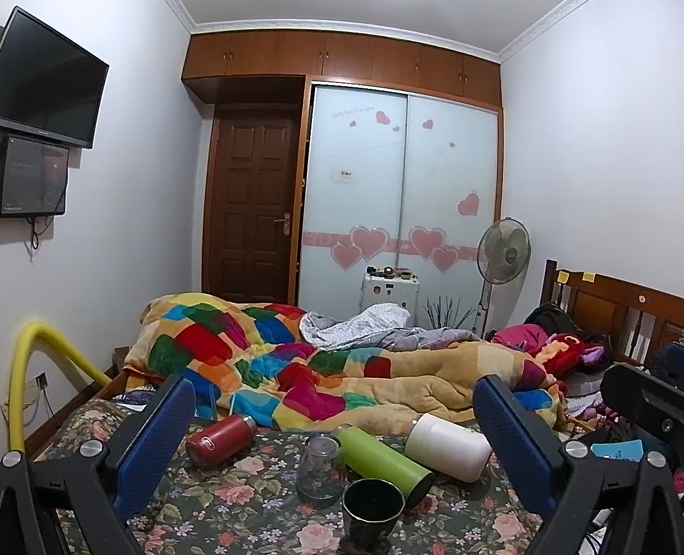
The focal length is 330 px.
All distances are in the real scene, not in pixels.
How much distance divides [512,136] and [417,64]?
0.922 meters

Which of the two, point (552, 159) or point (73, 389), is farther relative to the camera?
point (552, 159)

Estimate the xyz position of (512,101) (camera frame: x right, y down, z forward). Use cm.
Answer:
(133.7, -138.4, 209.9)

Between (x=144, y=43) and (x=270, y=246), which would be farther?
(x=270, y=246)

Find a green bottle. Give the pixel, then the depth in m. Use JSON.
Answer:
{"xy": [384, 463], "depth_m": 0.430}

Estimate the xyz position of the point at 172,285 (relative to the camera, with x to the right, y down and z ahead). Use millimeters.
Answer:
(-1405, 65, 2524)

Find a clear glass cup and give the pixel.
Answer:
[319, 468]

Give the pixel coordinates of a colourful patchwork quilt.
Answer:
(312, 368)

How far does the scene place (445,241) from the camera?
243.2 cm

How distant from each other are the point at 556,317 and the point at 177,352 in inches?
62.48

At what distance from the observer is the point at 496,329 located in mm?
2354

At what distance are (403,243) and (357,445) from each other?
6.776ft

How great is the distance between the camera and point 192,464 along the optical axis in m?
0.444

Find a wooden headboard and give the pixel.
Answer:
(654, 314)

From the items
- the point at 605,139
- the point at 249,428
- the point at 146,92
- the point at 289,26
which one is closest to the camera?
the point at 249,428

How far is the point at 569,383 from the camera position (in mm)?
1019

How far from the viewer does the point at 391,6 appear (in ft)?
5.783

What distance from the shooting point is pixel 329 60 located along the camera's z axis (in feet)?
7.029

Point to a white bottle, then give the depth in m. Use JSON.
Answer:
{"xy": [449, 447], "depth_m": 0.447}

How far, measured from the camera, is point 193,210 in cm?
288.0

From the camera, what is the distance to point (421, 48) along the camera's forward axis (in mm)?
2152

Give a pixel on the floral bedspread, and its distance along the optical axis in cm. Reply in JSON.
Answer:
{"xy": [247, 547], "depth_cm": 30.6}

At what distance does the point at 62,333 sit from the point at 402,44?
9.612 ft
